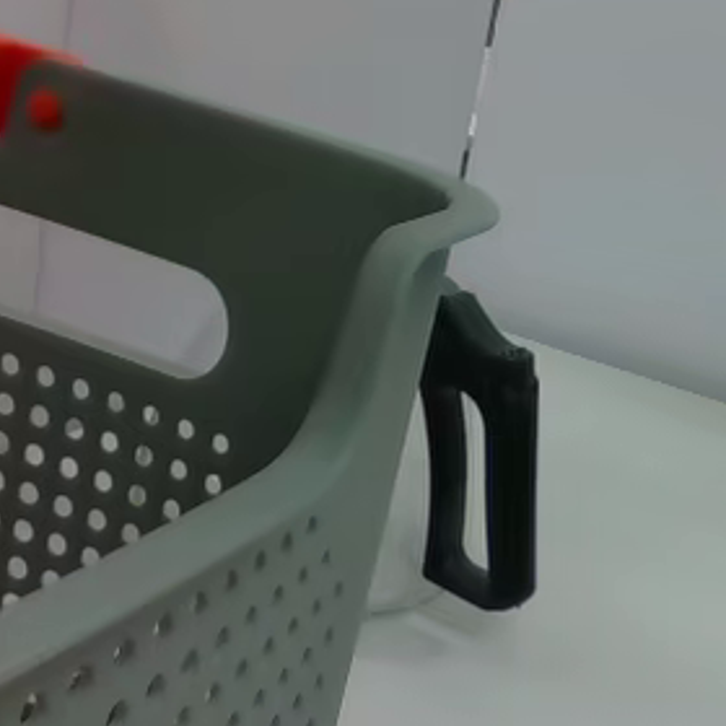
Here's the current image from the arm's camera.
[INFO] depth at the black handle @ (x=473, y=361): 519 mm.
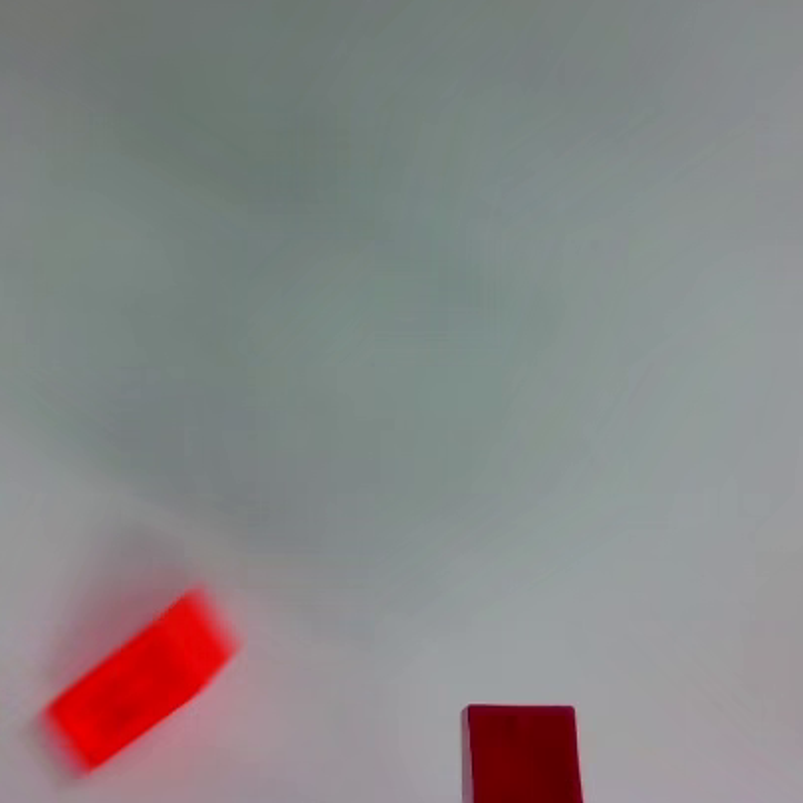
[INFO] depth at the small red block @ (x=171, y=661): 237 mm.
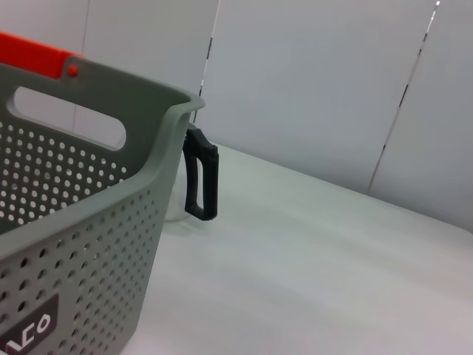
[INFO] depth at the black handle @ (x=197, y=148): 514 mm.
